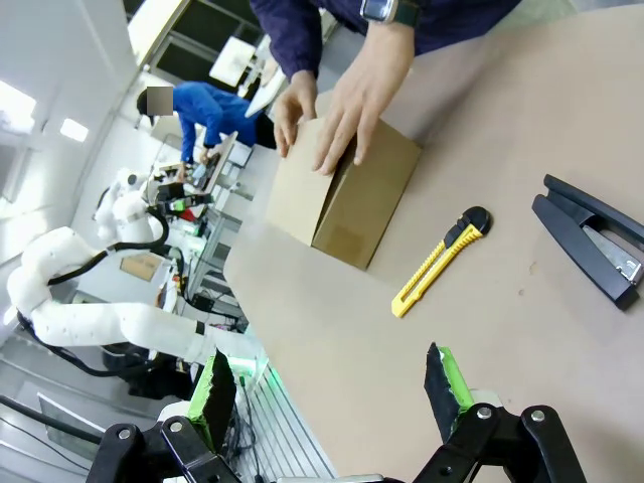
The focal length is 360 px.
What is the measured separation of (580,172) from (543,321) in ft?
0.436

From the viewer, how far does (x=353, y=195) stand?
0.453 meters

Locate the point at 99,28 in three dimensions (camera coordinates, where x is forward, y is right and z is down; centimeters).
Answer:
(270.9, -224.7, -224.0)

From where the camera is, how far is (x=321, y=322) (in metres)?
0.533

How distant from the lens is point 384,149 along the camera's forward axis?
0.449m

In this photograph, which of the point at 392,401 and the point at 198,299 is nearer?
the point at 392,401

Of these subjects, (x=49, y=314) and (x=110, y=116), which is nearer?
(x=49, y=314)

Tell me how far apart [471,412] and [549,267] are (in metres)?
0.222

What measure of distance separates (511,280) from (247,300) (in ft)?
2.182

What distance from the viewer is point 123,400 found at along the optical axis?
11.880 feet

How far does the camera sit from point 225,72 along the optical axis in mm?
4404

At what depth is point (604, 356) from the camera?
19.4 centimetres

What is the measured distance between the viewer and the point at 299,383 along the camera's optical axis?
520mm

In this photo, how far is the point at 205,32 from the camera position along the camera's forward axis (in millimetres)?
5185

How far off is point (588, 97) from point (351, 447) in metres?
0.445

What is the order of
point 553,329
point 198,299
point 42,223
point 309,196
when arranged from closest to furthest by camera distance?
point 553,329
point 309,196
point 198,299
point 42,223

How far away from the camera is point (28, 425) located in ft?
8.006

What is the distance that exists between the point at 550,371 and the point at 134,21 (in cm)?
669.2

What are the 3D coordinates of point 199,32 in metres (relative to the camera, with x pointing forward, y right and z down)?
(5.160, -2.057, -3.666)

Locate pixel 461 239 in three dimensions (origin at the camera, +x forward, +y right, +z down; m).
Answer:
(0.345, 0.137, -0.011)

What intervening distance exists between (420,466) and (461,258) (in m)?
0.207

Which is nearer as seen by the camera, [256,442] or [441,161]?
[441,161]

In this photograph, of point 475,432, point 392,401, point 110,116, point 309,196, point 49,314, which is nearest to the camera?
point 475,432
